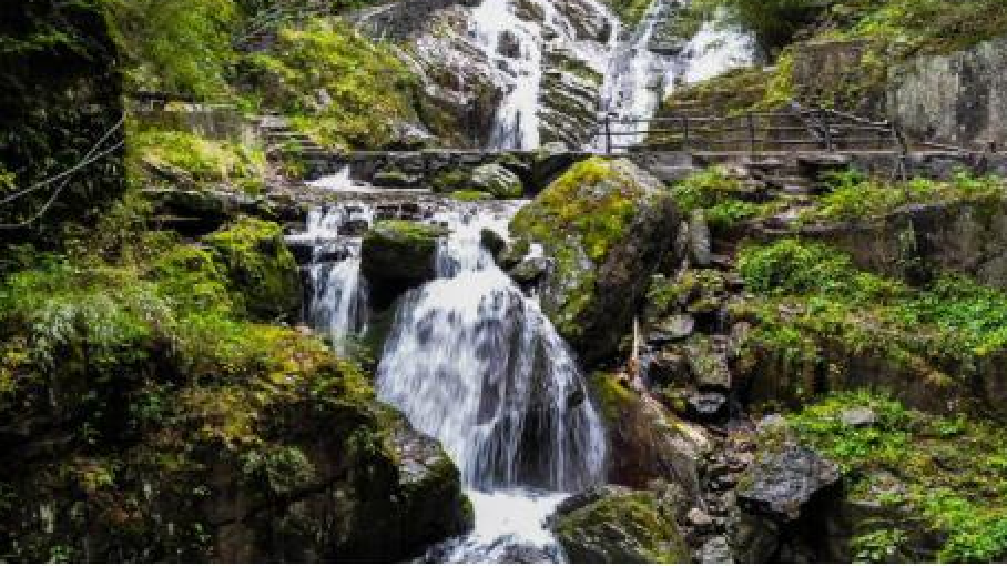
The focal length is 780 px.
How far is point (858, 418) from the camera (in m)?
7.910
